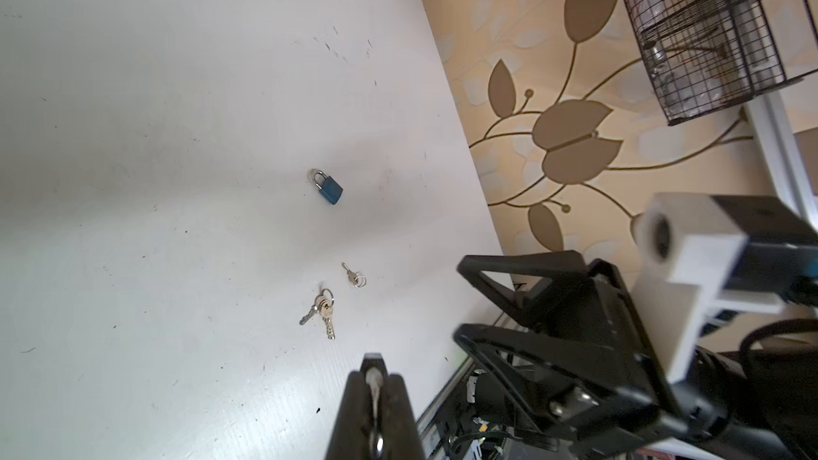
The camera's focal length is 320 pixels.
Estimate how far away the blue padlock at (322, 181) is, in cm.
37.2
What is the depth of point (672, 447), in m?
0.225
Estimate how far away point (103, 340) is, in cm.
22.7
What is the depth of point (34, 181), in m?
0.221
